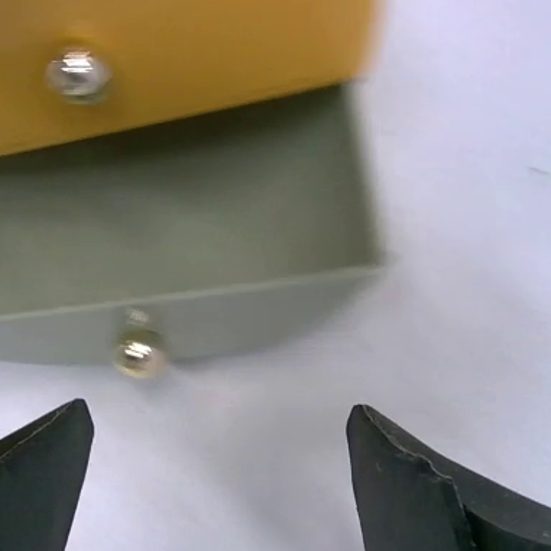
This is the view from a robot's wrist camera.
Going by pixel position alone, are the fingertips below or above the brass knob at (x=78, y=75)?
below
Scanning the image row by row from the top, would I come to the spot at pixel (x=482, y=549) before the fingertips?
no
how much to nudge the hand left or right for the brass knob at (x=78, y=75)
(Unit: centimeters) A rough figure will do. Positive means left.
5
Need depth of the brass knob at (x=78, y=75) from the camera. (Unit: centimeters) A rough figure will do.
20
